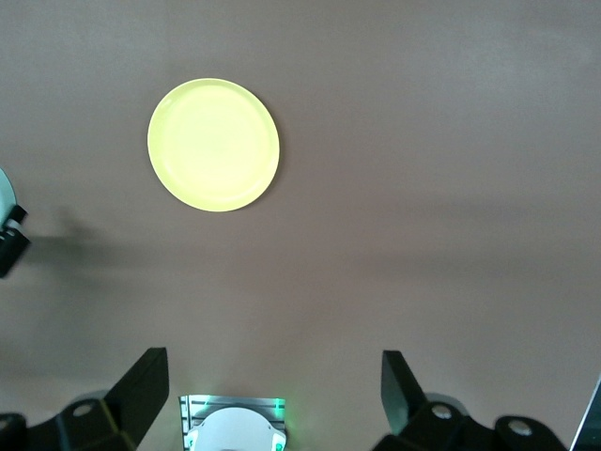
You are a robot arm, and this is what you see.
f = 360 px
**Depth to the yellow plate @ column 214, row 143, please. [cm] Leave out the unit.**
52.5

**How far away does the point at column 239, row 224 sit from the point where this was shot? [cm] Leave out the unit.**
56.8

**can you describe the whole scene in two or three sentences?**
a pale yellow-green plate sits on a plain greyish surface, up and to the left of the middle. dark gripper parts stick in from the bottom left and bottom right, with a rounded white piece near a green glow at the bottom. part of something pale and curved with a black piece shows at the left edge.

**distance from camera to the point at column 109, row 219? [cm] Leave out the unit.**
56.6

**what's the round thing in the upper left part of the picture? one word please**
plate

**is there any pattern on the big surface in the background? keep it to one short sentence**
no, it's a plain greyish surface with just some soft shadows and faint glare.

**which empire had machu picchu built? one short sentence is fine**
machu picchu was built by the inca empire.

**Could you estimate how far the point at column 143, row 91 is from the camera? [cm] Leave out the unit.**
50.5

